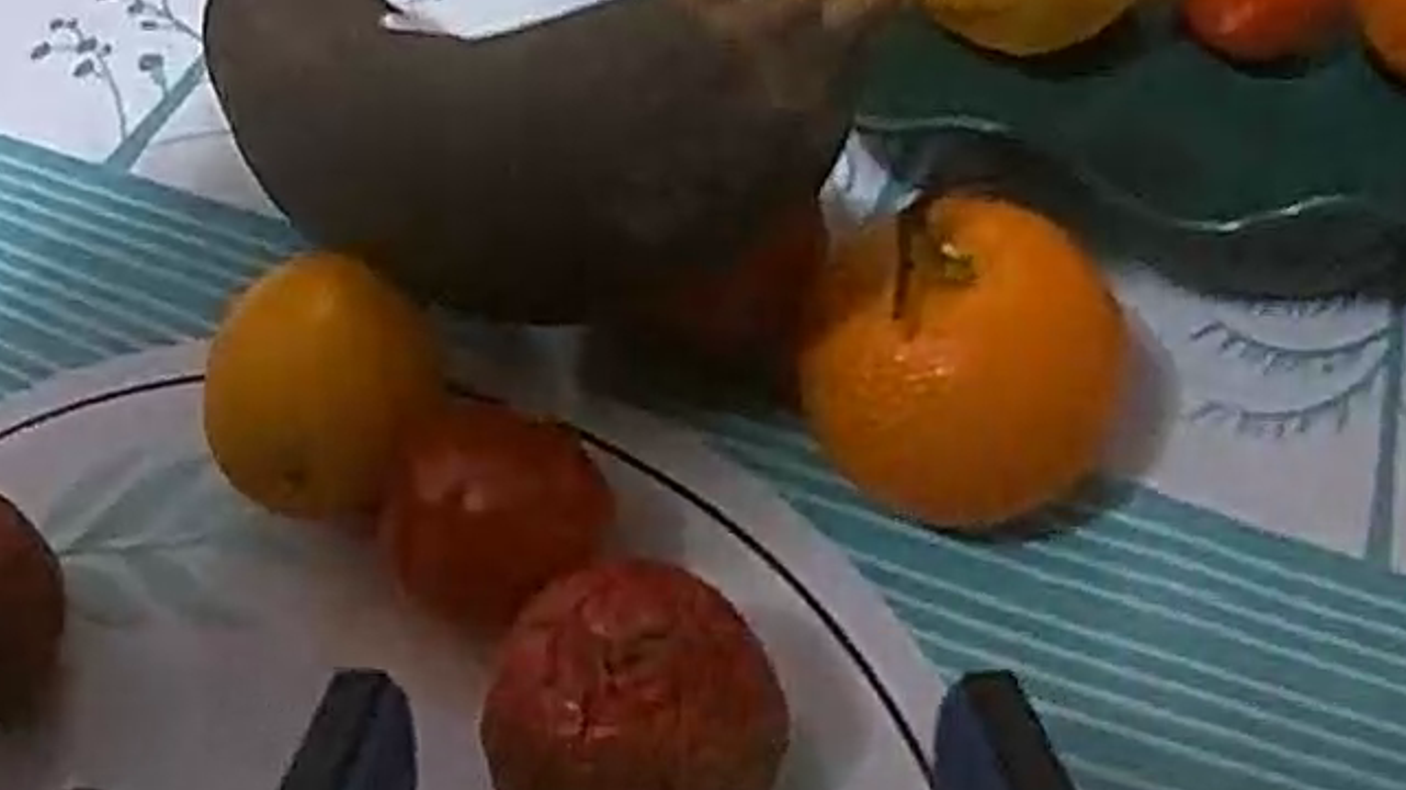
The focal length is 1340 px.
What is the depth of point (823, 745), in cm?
15.2
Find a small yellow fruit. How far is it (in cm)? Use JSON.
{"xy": [319, 382], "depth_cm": 15.5}
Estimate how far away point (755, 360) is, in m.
0.183
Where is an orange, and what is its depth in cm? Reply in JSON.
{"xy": [966, 360], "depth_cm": 14.7}
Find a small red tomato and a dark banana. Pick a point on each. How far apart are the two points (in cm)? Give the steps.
Small red tomato: at (499, 514), depth ≈ 14.9 cm
Dark banana: at (538, 141), depth ≈ 14.0 cm
Gap across the image ≈ 4.1 cm
Depth gap = 14.9 - 14.0 = 0.9 cm
Total distance = √(gap across the image² + depth gap²) = √(4.1² + 0.9²) = 4.2 cm
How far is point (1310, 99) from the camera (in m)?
0.202
